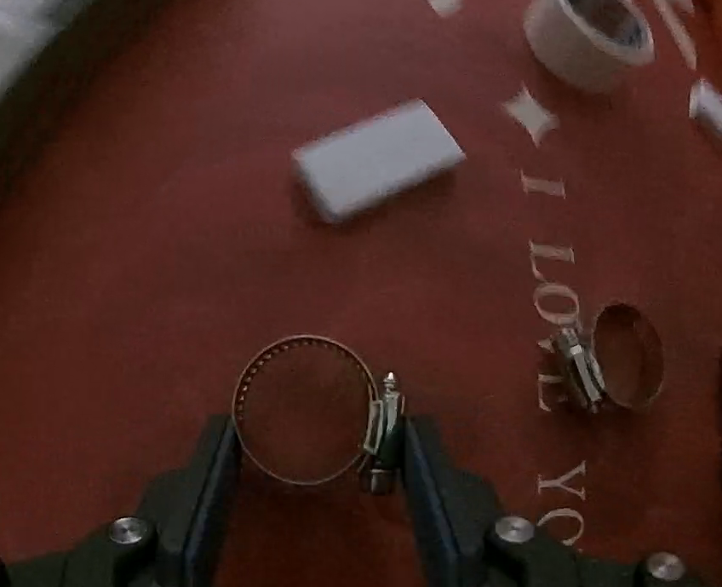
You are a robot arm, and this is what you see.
What's the range from the camera to the point at column 6, row 111?
=> 114 millimetres
Between the point at column 41, row 377 and the point at column 494, row 321, which is at greater depth?
=> the point at column 494, row 321
Which of the point at column 32, row 371 and the point at column 463, row 186 is the camera farther from?
=> the point at column 463, row 186
If I'm looking through this camera, how far away is the point at column 276, row 434?
=> 136 millimetres
How far away from the viewer does the point at column 588, row 53 sit?
=> 179 millimetres
Determine the distance from the point at column 41, row 377 to the point at column 276, row 434.
=> 69 millimetres
What's the length of the vector from the point at column 32, row 371 to the point at column 494, row 321?
=> 138 millimetres
